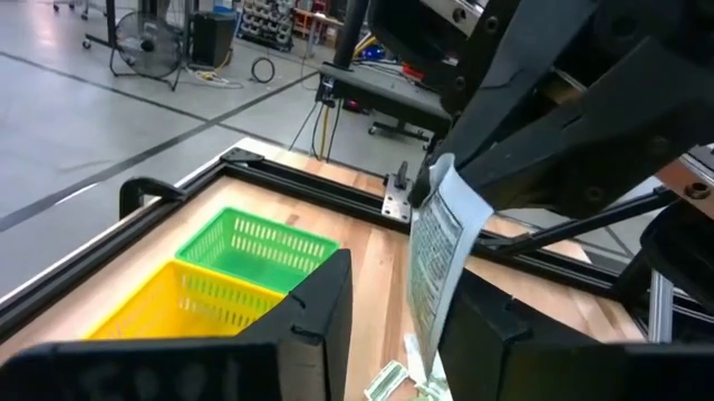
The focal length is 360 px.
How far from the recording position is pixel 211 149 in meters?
2.536

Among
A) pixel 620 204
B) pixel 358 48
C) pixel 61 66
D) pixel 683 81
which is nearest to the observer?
pixel 683 81

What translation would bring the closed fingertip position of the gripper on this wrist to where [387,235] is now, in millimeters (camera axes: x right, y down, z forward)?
(35, 34, 490)

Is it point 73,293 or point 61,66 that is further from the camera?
point 61,66

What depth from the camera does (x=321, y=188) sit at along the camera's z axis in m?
0.655

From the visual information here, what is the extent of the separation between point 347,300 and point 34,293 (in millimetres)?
383

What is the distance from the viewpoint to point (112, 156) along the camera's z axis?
2139 millimetres

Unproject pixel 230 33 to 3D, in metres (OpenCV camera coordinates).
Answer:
(-1.436, -1.881, 3.969)

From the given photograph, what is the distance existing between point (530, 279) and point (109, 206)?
1903 millimetres

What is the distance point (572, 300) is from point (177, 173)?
85.48 inches

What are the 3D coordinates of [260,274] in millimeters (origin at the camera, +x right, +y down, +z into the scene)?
(-123, 87, 445)

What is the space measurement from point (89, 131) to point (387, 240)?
8.402 ft

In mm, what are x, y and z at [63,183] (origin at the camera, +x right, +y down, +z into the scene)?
(-1517, -105, 1823)

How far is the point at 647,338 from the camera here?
0.547 meters

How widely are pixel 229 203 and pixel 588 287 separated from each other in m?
0.613

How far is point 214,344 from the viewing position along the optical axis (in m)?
0.036

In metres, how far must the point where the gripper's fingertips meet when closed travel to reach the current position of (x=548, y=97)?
0.073

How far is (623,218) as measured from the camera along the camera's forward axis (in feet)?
1.809

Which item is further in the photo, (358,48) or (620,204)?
(358,48)

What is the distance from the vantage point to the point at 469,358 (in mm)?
75

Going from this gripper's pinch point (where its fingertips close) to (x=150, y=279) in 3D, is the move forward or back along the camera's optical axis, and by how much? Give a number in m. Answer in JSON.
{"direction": "forward", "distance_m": 0.211}

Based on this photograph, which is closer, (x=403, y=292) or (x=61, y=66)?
(x=403, y=292)

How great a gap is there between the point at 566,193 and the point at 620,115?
0.034m

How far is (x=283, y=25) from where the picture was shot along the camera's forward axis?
5.037 m

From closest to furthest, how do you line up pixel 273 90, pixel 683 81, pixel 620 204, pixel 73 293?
pixel 683 81 → pixel 73 293 → pixel 620 204 → pixel 273 90

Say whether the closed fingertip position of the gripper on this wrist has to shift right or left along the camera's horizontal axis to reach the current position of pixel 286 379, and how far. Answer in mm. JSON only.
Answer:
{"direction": "left", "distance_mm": 18}

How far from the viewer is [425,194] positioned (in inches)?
3.62
